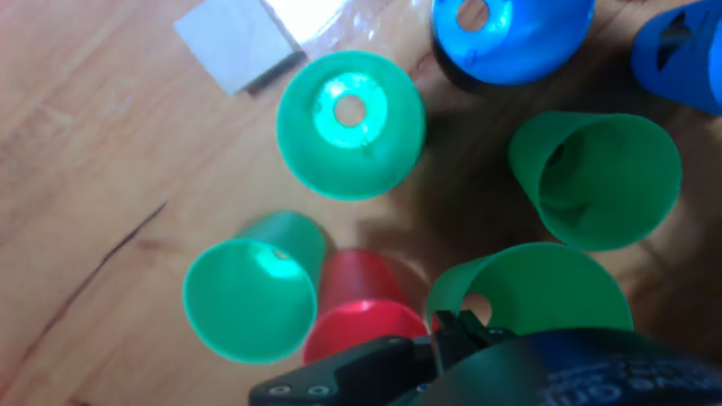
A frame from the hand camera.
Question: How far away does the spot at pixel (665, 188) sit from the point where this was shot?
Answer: The depth is 28 centimetres.

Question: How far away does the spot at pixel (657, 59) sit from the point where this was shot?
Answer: The depth is 31 centimetres.

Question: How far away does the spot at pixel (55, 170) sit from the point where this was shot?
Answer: The depth is 36 centimetres.

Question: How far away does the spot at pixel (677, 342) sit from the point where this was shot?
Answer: The depth is 41 centimetres.

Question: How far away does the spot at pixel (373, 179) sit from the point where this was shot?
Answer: The depth is 29 centimetres.

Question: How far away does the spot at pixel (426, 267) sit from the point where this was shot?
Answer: The depth is 39 centimetres.

